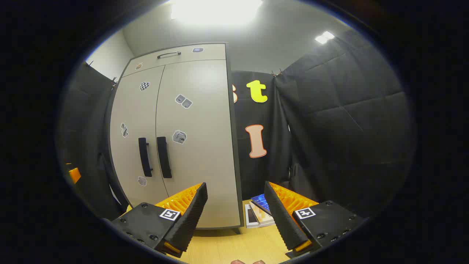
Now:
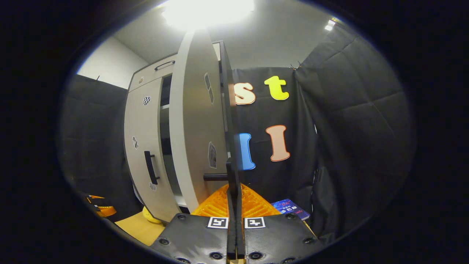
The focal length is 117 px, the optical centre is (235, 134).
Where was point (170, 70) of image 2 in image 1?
[176, 60]
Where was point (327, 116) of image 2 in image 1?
[301, 118]
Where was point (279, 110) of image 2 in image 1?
[258, 111]
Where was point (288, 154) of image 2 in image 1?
[265, 152]
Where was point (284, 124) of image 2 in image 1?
[262, 124]
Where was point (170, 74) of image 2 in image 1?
[174, 64]
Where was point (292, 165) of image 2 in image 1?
[268, 161]
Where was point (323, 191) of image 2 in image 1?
[300, 184]
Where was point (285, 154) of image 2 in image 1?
[263, 151]
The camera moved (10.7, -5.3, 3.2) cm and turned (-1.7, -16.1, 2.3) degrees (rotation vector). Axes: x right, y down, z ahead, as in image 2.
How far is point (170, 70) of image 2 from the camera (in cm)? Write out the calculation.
Same point in image 1: (176, 60)
Lens distortion: too large to triangulate
Depth by eye ≈ 35.8 cm
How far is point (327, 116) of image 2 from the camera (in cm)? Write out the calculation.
Same point in image 1: (301, 118)
Lens distortion: too large to triangulate
Depth by eye ≈ 59.8 cm
